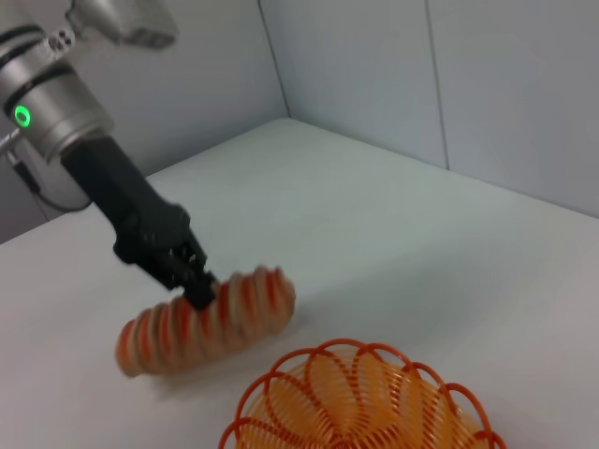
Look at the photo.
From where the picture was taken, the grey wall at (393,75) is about 26.0 inches away.
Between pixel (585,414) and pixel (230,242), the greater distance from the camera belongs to pixel (230,242).
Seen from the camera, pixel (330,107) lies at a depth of 33.0 inches.
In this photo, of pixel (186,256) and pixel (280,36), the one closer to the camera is pixel (186,256).
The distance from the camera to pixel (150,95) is 35.2 inches.
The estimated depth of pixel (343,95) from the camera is 31.1 inches.
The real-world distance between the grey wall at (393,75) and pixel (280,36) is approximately 11.4 inches.
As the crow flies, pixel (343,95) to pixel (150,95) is 12.4 inches.
